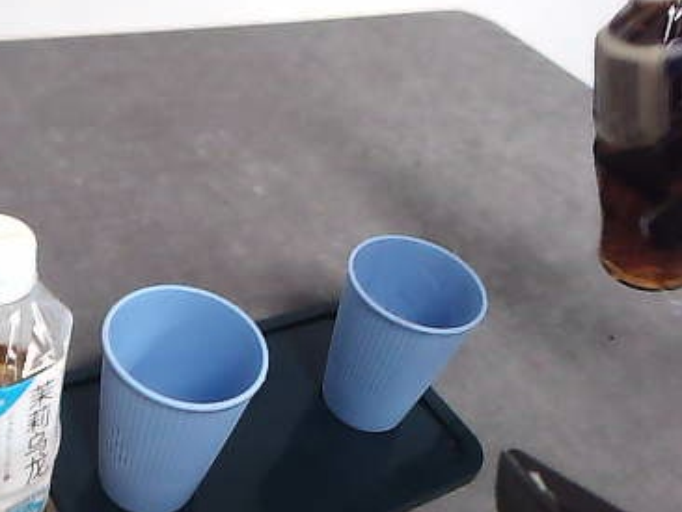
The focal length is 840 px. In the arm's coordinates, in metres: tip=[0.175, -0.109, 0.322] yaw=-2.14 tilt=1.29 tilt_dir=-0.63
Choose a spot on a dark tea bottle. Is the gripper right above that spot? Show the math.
Dark tea bottle: pixel (647, 129)
Going straight down, the gripper lands: below the image
Error right in the image ≈ 0.240 m
Error up in the image ≈ 0.323 m
Image right, in the arm's axes = (cos(yaw), sin(yaw)) = (cos(-2.14), sin(-2.14)) = (-0.539, -0.842)
Image up, in the arm's axes = (-sin(yaw), cos(yaw)) = (0.842, -0.539)
Move = error right * image right + error up * image up = 0.240 * (-0.539, -0.842) + 0.323 * (0.842, -0.539) = (0.143, -0.376) m
Target = tip + move = (0.175, -0.109) + (0.143, -0.376) = (0.318, -0.485) m
Distance to move = sqrt(0.143^2 + (-0.376)^2) = 0.402 m
Lined up (within 0.02 m)? 0.402 >= 0.02, so no
